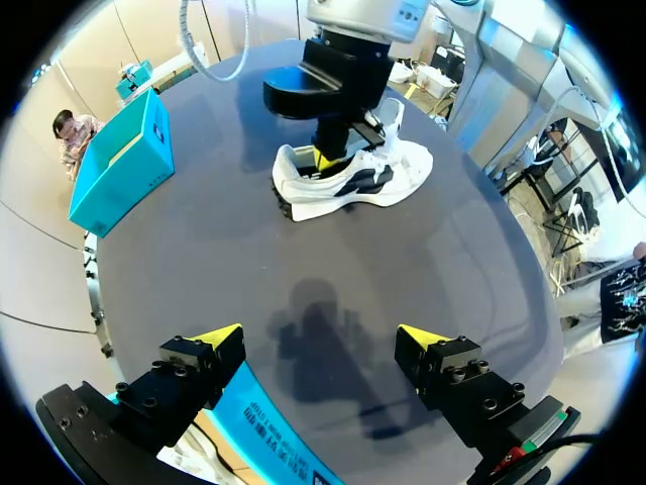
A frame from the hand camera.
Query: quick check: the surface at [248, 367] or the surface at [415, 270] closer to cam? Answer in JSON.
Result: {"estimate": "surface at [248, 367]"}
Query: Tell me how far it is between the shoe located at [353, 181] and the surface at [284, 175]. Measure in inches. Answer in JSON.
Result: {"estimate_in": 3.9}
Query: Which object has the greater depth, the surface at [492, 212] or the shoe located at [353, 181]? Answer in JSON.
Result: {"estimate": "surface at [492, 212]"}
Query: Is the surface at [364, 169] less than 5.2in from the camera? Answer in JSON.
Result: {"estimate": false}
